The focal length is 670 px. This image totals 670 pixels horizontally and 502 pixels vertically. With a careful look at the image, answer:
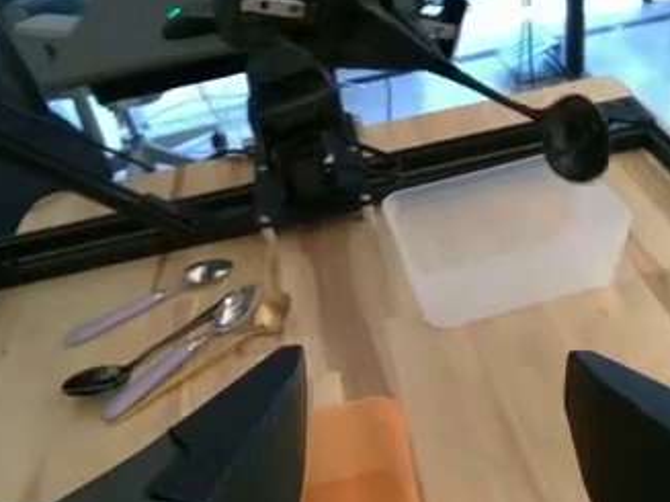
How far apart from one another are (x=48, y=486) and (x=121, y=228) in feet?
1.04

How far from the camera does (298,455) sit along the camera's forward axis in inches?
3.83

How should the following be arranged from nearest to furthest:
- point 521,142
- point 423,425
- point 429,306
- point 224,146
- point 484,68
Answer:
point 423,425 → point 429,306 → point 521,142 → point 224,146 → point 484,68

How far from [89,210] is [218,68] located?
358 mm

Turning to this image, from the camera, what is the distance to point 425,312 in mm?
553

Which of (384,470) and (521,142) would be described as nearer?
(384,470)

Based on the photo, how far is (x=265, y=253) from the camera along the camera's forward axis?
689 millimetres

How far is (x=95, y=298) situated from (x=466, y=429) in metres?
0.41

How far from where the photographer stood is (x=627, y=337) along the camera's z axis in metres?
0.50

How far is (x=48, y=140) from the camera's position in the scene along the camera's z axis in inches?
27.02

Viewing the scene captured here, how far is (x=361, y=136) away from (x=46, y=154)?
36.1cm

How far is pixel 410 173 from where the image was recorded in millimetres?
746

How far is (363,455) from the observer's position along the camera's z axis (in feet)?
1.48

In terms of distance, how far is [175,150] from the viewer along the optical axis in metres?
2.55

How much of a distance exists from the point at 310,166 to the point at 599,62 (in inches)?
98.82

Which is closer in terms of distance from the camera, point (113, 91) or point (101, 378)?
point (101, 378)

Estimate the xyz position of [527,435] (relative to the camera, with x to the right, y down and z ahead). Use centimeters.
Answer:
(13.6, 13.0, 45.4)

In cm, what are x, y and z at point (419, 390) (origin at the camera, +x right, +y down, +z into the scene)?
(6.6, 10.7, 50.6)

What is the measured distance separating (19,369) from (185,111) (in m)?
2.41

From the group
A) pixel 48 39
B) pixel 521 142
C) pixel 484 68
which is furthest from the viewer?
pixel 484 68

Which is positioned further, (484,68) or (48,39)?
(484,68)

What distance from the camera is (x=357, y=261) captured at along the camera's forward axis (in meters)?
0.65

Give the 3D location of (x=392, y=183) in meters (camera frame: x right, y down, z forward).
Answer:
(0.065, -0.074, 0.728)
